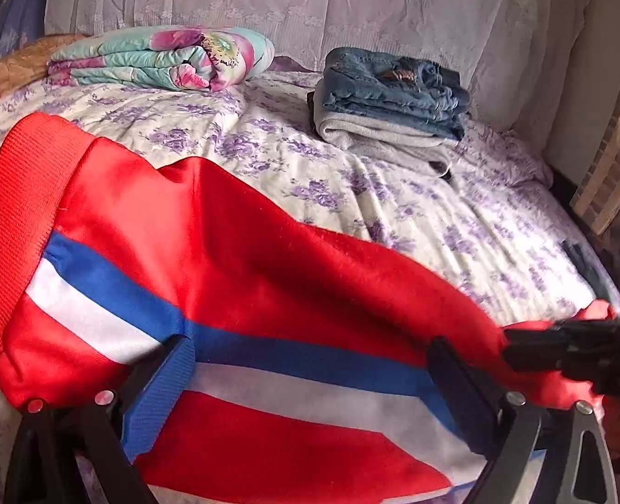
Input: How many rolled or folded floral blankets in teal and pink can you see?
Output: One
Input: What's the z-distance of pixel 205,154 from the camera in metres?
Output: 0.235
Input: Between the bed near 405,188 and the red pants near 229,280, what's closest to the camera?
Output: red pants
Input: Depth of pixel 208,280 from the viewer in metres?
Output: 0.122
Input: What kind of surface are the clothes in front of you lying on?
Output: A bed with a purple floral sheet
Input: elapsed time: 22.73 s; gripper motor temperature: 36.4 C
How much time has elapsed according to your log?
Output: 22.73 s
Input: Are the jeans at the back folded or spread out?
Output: Folded
